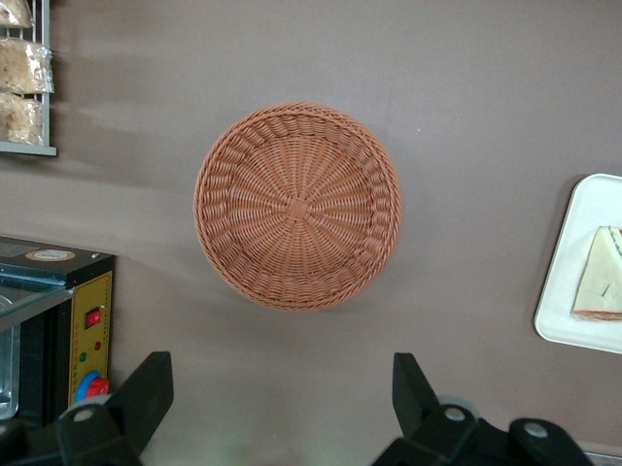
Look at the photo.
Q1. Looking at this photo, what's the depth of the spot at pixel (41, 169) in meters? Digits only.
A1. 0.589

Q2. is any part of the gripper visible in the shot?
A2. Yes, at the bottom edge

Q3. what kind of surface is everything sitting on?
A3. Plain, smooth greyish tabletop

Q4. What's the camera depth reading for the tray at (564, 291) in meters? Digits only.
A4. 0.579

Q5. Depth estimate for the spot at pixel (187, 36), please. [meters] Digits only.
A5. 0.546

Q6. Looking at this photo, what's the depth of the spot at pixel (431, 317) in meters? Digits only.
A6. 0.602

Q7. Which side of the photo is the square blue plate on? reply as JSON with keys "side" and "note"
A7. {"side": "right", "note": "the plate is white, not blue"}

